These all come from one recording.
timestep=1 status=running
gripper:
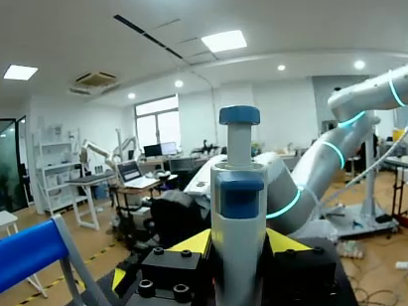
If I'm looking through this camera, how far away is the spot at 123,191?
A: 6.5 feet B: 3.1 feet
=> A: 6.5 feet
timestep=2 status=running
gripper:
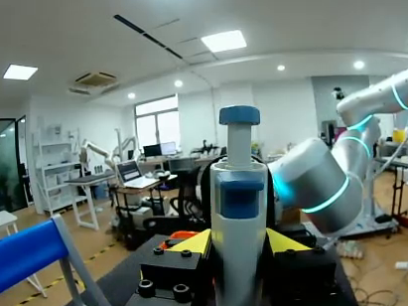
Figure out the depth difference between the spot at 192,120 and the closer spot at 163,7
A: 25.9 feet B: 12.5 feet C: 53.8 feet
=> B: 12.5 feet
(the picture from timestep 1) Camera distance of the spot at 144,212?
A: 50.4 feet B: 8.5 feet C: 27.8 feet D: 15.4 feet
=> B: 8.5 feet
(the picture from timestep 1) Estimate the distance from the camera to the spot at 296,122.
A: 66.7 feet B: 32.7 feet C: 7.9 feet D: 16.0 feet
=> D: 16.0 feet
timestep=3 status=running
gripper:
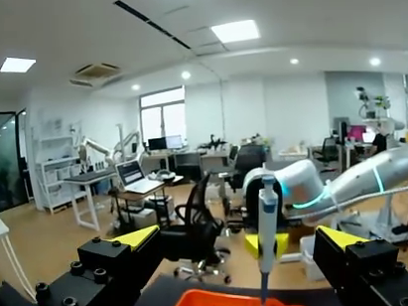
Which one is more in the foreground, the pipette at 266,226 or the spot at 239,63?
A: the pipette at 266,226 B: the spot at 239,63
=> A: the pipette at 266,226
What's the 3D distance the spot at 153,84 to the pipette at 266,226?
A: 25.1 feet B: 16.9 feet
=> B: 16.9 feet
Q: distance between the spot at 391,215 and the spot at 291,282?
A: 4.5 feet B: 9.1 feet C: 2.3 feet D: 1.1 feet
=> A: 4.5 feet
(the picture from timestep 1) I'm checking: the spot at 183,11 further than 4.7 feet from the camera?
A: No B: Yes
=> B: Yes
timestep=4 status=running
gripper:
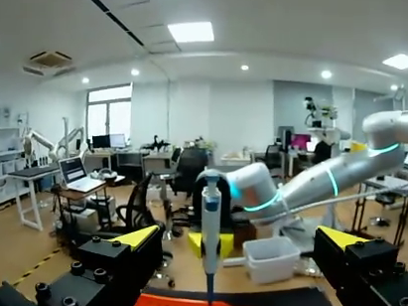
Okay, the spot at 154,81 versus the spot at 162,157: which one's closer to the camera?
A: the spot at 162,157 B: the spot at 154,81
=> A: the spot at 162,157
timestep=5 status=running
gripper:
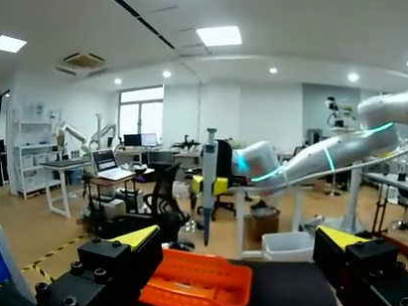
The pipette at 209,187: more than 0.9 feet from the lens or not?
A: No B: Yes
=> B: Yes
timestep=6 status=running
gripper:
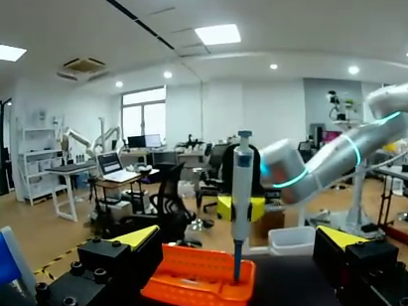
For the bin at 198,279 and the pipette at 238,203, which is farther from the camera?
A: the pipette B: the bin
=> B: the bin
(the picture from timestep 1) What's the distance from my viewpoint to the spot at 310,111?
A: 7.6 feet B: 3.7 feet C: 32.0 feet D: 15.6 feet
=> D: 15.6 feet
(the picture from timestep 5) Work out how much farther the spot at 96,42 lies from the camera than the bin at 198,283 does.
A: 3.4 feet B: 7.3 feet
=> B: 7.3 feet
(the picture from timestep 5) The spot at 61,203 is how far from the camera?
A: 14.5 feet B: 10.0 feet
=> B: 10.0 feet
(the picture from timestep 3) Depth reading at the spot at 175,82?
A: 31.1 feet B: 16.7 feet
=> B: 16.7 feet
